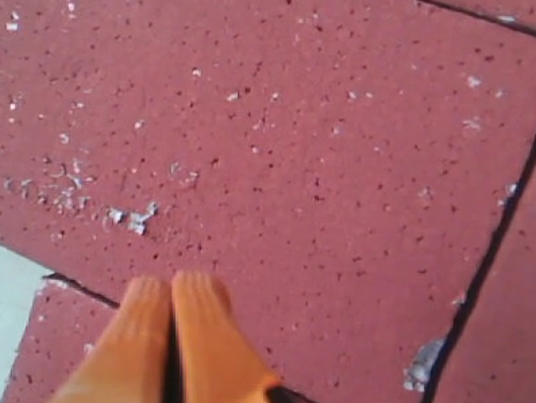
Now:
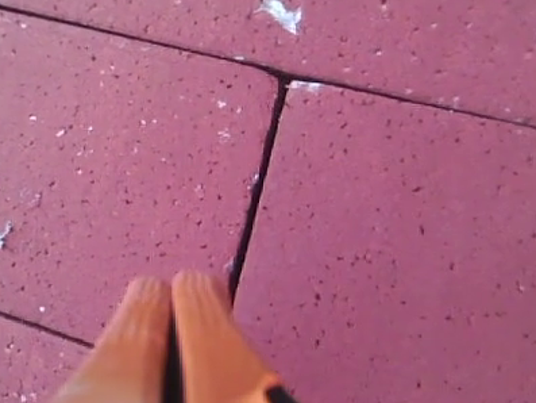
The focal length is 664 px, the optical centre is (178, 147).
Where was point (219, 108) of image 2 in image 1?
[469, 88]
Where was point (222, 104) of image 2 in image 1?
[474, 83]
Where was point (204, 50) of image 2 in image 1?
[454, 3]
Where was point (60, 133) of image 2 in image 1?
[231, 96]
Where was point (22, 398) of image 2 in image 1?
out of view
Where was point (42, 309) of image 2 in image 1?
hidden
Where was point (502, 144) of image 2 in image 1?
out of view
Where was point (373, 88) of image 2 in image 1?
out of view
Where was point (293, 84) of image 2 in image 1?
out of view
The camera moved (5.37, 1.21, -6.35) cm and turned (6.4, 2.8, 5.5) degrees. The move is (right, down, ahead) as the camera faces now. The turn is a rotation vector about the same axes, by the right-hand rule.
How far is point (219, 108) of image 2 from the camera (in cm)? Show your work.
In image 1: (469, 88)
Lens distortion: small
Corrected for the turn = (469, 88) rotated by (-6.4, -2.8, -5.5) degrees = (426, 137)
Parallax in x = 426 - 219 = 207 px
Pixels from centre = 426 - 178 = 248 px
Depth = (focal length * move right - pixels from centre * move ahead) / parallax = (664 * 5.37 - 248 * (-6.35)) / 207 = (3565.68 - (-1574.8)) / 207 = 5140.48 / 207 = 24.8 cm
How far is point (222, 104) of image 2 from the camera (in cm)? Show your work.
In image 1: (474, 83)
Lens distortion: small
Corrected for the turn = (474, 83) rotated by (-6.4, -2.8, -5.5) degrees = (430, 132)
Parallax in x = 430 - 222 = 208 px
Pixels from centre = 430 - 178 = 252 px
Depth = (focal length * move right - pixels from centre * move ahead) / parallax = (664 * 5.37 - 252 * (-6.35)) / 208 = (3565.68 - (-1600.2)) / 208 = 5165.88 / 208 = 24.8 cm
